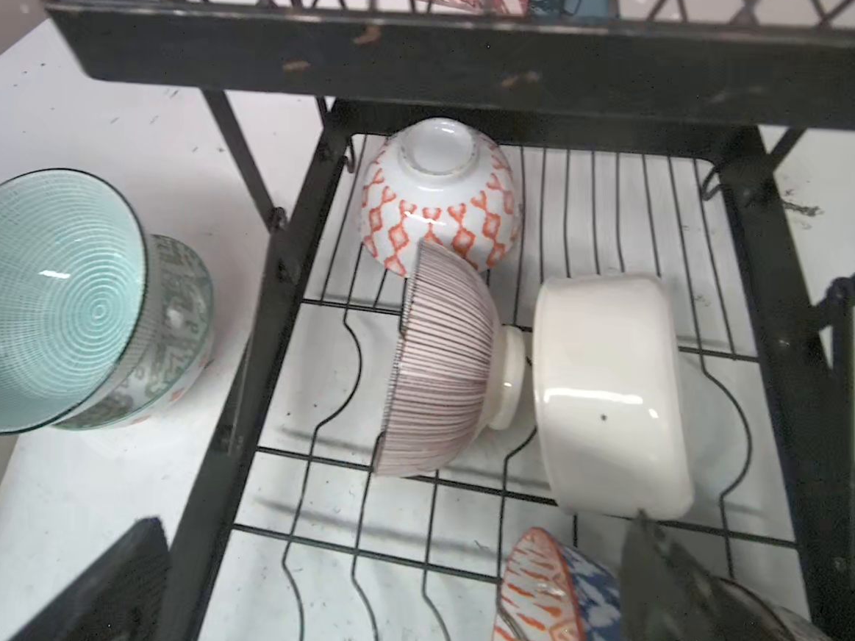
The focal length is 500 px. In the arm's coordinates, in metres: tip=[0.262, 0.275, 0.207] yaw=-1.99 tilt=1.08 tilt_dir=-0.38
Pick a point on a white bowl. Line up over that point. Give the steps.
White bowl: pixel (437, 178)
Spot straight below the gripper: (414, 597)
Gap right in the picture ~ 0.022 m
Gap up in the picture ~ 0.194 m
Picture right, in the arm's axes = (cos(yaw), sin(yaw)) = (cos(-1.99), sin(-1.99)) = (-0.407, -0.913)
Picture up, in the arm's axes = (-sin(yaw), cos(yaw)) = (0.913, -0.407)
Move = gap right * picture right + gap up * picture up = 0.022 * (-0.407, -0.913) + 0.194 * (0.913, -0.407) = (0.168, -0.099) m
Target = tip + move = (0.262, 0.275) + (0.168, -0.099) = (0.430, 0.176) m
Distance to move = sqrt(0.168**2 + (-0.099)**2) = 0.195 m
Lined up before moving (within 0.02 m)? 0.195 >= 0.02, so no
